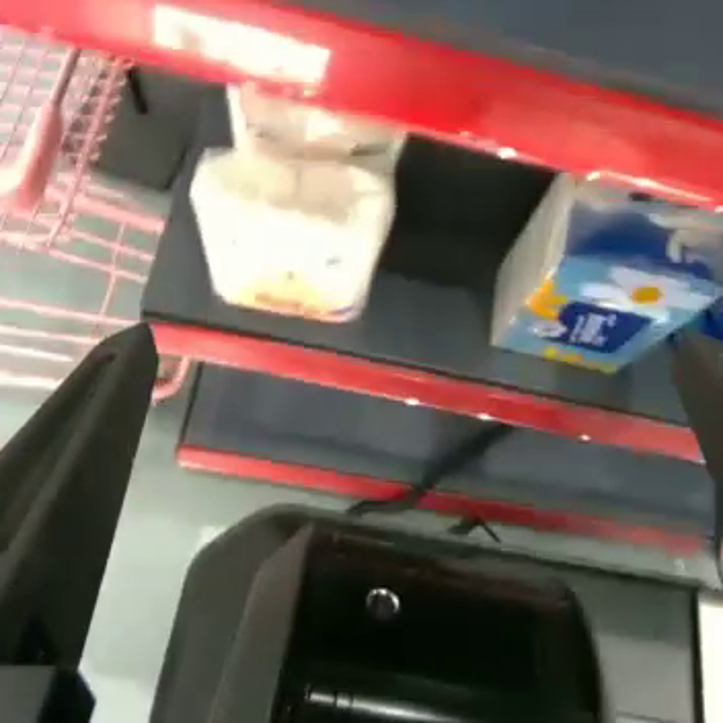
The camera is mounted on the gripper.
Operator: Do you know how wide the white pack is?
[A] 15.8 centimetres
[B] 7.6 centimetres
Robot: A
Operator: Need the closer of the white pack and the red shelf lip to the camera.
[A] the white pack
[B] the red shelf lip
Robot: B
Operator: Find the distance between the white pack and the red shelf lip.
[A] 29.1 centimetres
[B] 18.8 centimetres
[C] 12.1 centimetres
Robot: A
